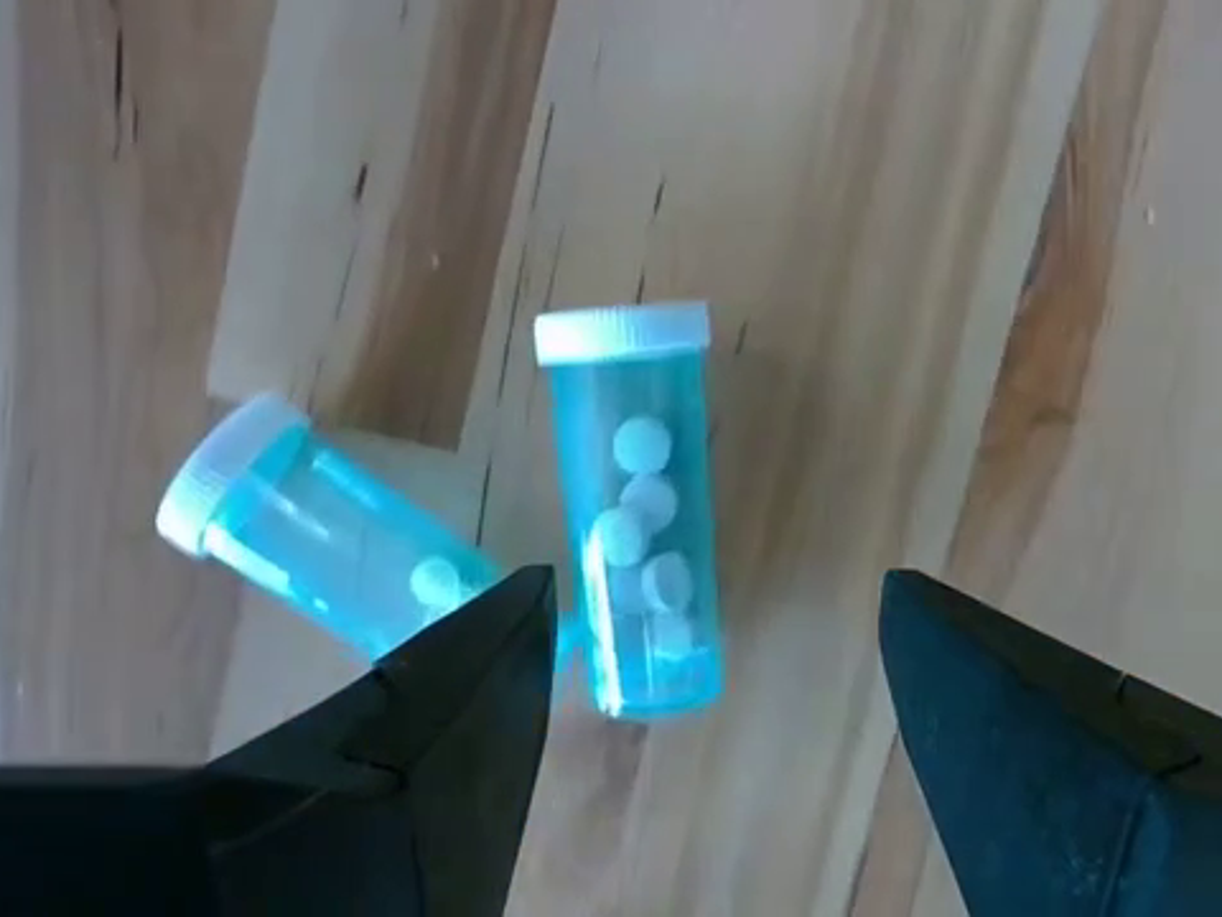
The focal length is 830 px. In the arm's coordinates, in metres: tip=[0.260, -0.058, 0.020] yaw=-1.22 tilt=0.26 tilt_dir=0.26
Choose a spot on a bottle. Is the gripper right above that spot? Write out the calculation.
Bottle: pixel (622, 352)
Going straight down, the gripper lands at: (717, 565)
Offset right in the image ≈ -0.015 m
Offset up in the image ≈ 0.035 m
Image right, in the arm's axes = (cos(yaw), sin(yaw)) = (cos(-1.22), sin(-1.22)) = (0.344, -0.939)
Image up, in the arm's axes = (-sin(yaw), cos(yaw)) = (0.939, 0.344)
Move = offset right × image right + offset up × image up = -0.015 × (0.344, -0.939) + 0.035 × (0.939, 0.344) = (0.028, 0.026) m
Goal = tip + move = (0.260, -0.058) + (0.028, 0.026) = (0.288, -0.032) m
Distance to move = √(0.028² + 0.026²) = 0.038 m
Lined up (within 0.02 m)? 0.038 ≥ 0.02, so no
